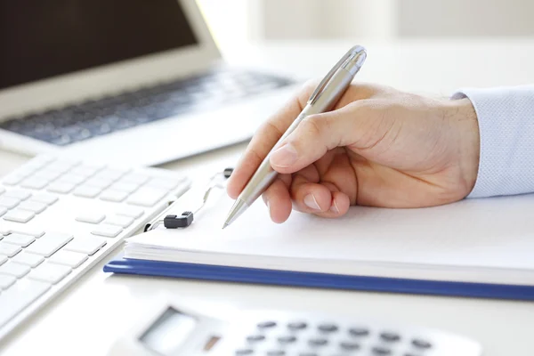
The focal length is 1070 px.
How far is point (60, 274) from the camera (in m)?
0.570
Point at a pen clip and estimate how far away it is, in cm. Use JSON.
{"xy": [332, 72], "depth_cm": 64.6}
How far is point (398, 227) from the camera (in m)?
0.582
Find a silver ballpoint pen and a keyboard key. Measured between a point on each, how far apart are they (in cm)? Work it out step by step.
Silver ballpoint pen: at (313, 106), depth ≈ 63.6 cm
Keyboard key: at (49, 244), depth ≈ 59.6 cm
Gap in the image plane ≈ 16.8 cm
Depth gap = 63.6 − 59.6 = 4.0 cm
Total distance = √(gap in the image plane² + depth gap²) = √(16.8² + 4.0²) = 17.3 cm
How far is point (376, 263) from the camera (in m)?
0.543
